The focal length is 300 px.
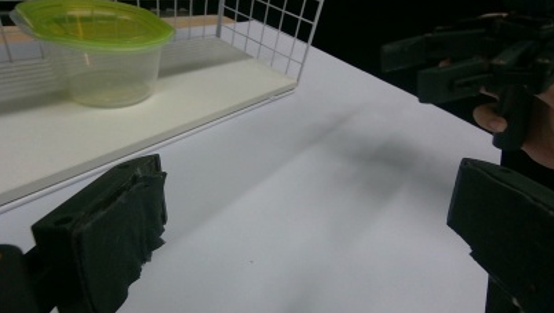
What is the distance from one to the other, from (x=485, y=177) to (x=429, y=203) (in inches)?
9.29

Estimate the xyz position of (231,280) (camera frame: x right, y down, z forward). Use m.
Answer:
(-0.027, 0.075, 0.178)

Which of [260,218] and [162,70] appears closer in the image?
[260,218]

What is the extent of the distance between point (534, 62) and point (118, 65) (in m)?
0.29

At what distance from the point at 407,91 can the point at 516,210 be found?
20.88 inches

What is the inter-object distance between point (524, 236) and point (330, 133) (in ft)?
0.93

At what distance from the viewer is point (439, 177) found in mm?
327

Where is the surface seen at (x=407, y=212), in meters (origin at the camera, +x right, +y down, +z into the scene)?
(0.118, 0.050, 0.268)

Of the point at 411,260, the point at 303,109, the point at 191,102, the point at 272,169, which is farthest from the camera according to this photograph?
the point at 303,109

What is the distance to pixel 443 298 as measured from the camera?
206mm

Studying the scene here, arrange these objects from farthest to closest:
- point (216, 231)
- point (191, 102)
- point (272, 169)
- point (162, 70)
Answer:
point (162, 70) > point (191, 102) > point (272, 169) > point (216, 231)

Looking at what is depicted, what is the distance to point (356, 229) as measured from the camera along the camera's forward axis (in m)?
0.23

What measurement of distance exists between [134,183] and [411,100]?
1.632 feet

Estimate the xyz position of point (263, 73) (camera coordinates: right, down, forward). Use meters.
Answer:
(-0.018, -0.109, 0.389)

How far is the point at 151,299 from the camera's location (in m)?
0.16

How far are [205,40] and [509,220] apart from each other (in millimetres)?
430

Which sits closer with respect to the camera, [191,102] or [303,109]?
[191,102]

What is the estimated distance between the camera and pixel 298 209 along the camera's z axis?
9.35 inches

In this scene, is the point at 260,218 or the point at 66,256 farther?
the point at 260,218

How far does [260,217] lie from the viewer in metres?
0.22

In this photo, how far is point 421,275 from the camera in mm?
216

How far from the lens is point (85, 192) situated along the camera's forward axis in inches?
2.74

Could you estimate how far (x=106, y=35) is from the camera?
0.867ft
